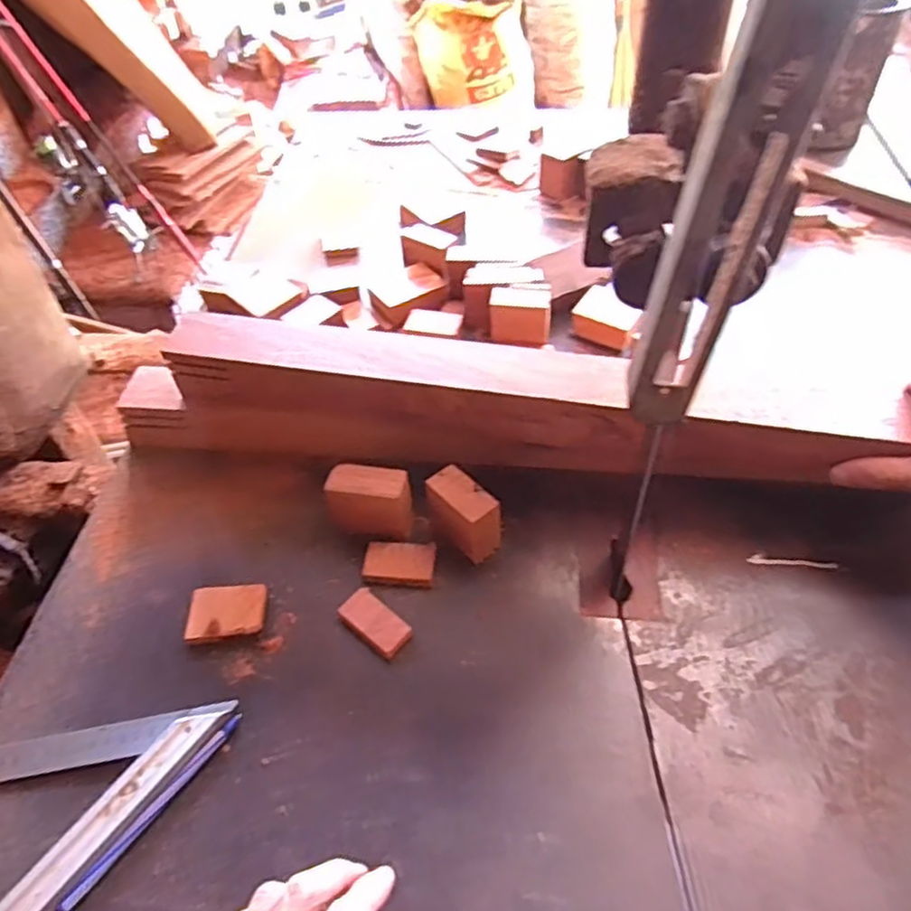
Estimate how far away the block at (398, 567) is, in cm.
55.4
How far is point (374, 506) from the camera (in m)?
0.545
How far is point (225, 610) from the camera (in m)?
0.526
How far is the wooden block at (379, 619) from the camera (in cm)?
51.9
